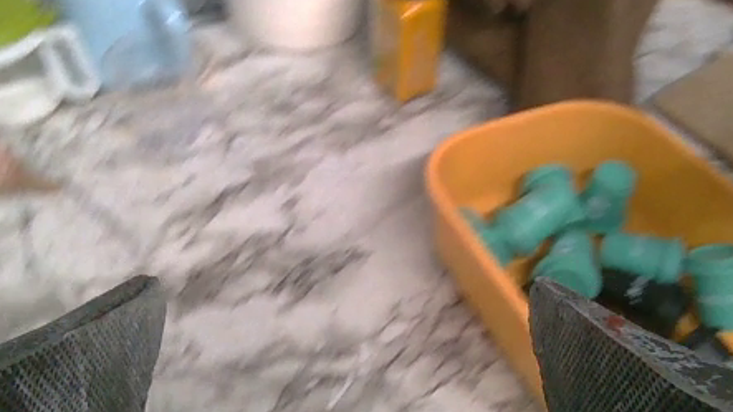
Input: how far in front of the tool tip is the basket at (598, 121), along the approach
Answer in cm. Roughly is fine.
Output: 23 centimetres
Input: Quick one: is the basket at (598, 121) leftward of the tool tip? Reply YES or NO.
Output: NO
